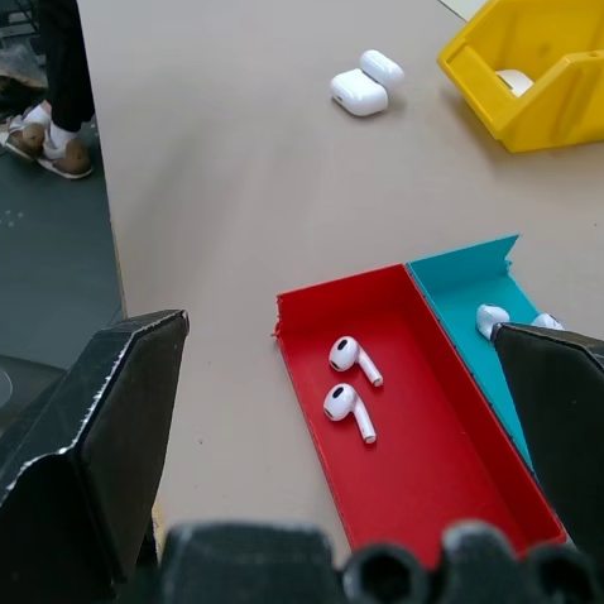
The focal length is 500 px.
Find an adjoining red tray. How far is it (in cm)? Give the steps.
Location: (444, 465)
Edges: (362, 274), (451, 523)
Size in pixels = √((451 − 362)² + (523 − 274)²) = 264 px
Actual size ≈ 12.6 cm
Distance from the camera = focal length × actual size / size in pixels = 500 × 12.6 / 264 = 23.9 cm
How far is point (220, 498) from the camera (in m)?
0.222
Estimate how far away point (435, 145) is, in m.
0.392
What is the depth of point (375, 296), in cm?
27.6
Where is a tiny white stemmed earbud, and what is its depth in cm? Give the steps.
Location: (488, 314)
Edges: (477, 329), (500, 307)
Size in pixels = √((500 − 477)² + (329 − 307)²) = 32 px
Actual size ≈ 1.7 cm
Distance from the camera = focal length × actual size / size in pixels = 500 × 1.7 / 32 = 26.6 cm
